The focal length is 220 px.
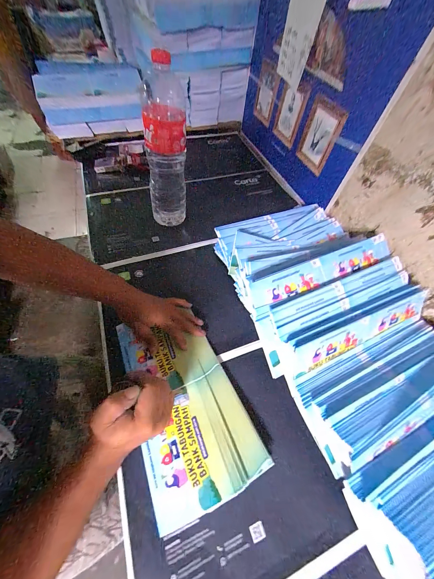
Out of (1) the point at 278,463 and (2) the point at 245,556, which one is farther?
(1) the point at 278,463

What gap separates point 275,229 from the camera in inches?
21.33

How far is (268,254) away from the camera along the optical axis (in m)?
0.479

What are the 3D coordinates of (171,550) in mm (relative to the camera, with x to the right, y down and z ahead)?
(-57, 327, 272)

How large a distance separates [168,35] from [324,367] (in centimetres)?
102.0

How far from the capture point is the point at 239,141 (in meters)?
0.816

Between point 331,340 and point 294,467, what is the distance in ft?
0.661

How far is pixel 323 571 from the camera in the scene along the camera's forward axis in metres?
0.272

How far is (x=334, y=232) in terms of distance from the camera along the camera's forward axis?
0.530 m

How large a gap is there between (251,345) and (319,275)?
186mm

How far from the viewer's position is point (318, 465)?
0.332m

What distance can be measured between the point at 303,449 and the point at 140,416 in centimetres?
26.4

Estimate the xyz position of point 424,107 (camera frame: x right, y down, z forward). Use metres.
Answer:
(0.349, -0.306, 0.366)

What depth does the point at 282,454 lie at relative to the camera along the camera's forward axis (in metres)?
0.339

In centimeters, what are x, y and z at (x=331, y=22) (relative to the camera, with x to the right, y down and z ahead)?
(23.7, -55.0, 44.9)

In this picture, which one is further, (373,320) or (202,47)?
(202,47)

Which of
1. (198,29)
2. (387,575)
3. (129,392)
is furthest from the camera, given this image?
(198,29)

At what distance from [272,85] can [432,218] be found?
23.98 inches

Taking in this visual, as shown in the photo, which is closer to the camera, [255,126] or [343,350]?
[343,350]

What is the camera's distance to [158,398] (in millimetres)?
268

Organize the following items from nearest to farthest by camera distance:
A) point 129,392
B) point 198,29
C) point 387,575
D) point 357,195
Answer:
1. point 129,392
2. point 387,575
3. point 357,195
4. point 198,29

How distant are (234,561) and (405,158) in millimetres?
691

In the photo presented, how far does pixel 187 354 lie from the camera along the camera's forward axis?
0.392m
